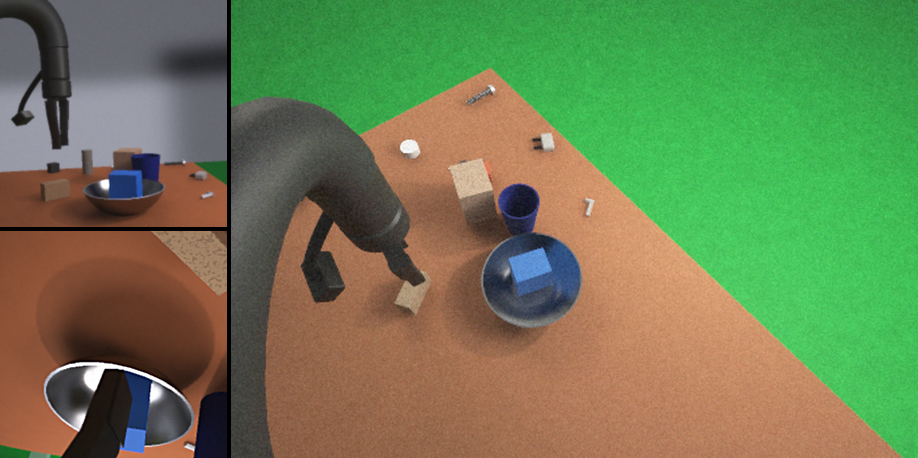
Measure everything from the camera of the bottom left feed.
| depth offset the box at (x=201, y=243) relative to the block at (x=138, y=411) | -115 mm |
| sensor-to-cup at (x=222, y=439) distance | 241 mm |
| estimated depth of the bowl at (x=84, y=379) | 323 mm |
